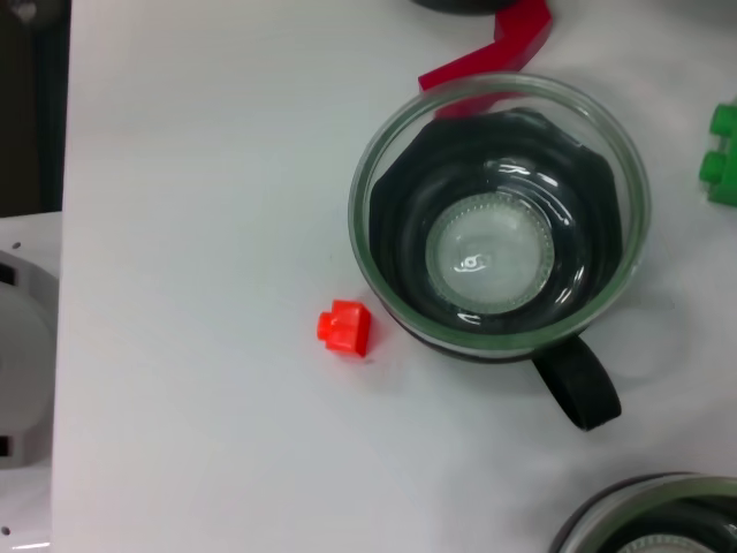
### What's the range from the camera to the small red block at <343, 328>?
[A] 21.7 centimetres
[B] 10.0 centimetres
[A] 21.7 centimetres

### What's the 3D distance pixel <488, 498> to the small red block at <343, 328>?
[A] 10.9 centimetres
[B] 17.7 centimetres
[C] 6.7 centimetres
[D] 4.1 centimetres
[C] 6.7 centimetres

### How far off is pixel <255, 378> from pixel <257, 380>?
0.1 centimetres

